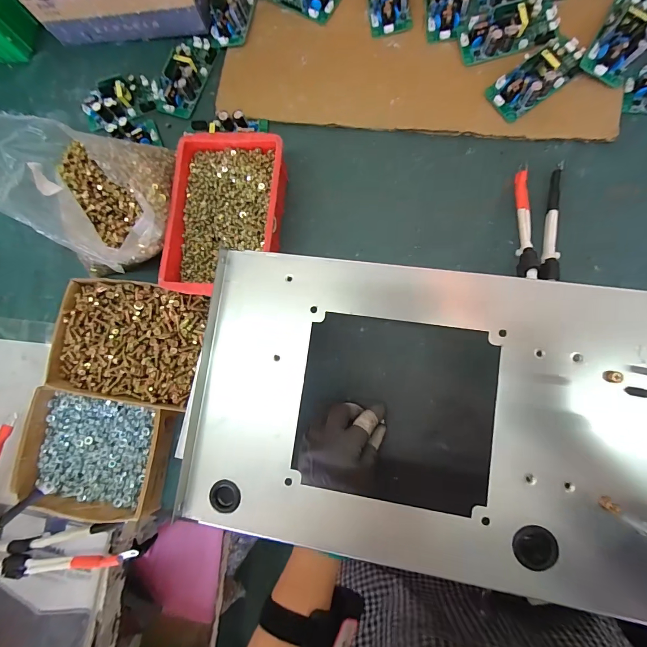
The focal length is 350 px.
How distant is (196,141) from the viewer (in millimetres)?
431

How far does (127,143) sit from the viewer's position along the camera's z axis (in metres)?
0.426

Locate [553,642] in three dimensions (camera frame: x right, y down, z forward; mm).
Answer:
(246, 342, 371)

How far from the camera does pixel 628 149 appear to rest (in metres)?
0.412

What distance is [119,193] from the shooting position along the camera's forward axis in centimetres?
42.8

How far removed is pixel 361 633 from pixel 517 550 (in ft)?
0.987

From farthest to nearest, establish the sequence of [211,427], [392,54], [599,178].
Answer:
[392,54] > [599,178] > [211,427]

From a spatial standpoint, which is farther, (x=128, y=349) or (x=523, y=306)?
(x=128, y=349)

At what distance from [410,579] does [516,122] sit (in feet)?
2.026

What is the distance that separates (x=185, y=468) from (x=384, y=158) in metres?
0.424

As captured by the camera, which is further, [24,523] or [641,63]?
[24,523]

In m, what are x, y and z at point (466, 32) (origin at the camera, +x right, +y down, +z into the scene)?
(0.182, -0.370, 0.440)

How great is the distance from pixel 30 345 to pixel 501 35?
738 millimetres

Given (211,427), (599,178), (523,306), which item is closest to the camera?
(211,427)

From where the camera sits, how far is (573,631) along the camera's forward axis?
39.3 cm

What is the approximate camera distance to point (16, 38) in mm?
523

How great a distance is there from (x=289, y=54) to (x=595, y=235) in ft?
1.526

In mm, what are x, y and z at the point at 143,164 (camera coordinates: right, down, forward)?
(-215, -190, 414)

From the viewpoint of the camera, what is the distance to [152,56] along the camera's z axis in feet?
1.757

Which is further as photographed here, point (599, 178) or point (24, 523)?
point (24, 523)

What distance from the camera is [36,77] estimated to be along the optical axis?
0.531 metres

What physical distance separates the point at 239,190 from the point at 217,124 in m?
0.126

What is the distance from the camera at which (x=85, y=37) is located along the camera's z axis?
20.91 inches
